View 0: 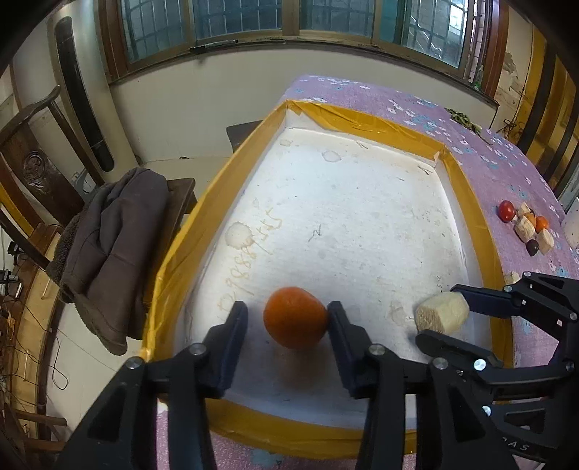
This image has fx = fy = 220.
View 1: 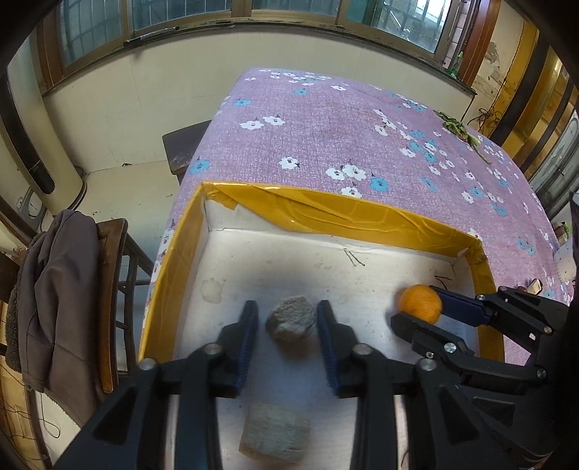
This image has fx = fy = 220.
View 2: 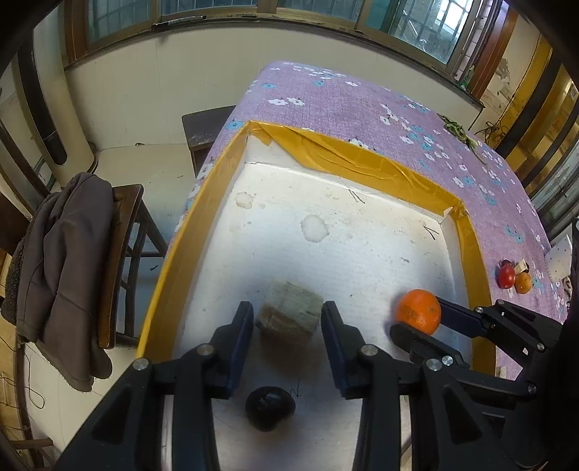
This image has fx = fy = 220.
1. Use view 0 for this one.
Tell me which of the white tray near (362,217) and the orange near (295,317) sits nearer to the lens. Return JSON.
{"result": "orange"}
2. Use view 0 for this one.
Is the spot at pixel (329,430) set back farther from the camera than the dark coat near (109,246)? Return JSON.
{"result": false}
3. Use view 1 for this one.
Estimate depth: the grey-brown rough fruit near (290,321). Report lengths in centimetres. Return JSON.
{"result_cm": 11.0}
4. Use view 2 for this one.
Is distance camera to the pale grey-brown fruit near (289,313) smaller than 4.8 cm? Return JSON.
{"result": false}
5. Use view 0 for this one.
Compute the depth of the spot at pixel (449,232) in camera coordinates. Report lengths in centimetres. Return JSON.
{"result_cm": 18.2}
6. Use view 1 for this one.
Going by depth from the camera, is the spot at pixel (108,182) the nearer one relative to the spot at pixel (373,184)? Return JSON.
{"result": false}
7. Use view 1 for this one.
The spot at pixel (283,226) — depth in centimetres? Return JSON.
{"result_cm": 14.6}
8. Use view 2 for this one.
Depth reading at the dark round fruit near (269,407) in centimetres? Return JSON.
{"result_cm": 8.8}
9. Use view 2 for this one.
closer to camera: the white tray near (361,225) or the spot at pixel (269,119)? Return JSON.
{"result": "white tray near (361,225)"}
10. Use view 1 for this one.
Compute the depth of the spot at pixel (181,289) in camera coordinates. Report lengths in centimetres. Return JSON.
{"result_cm": 11.0}
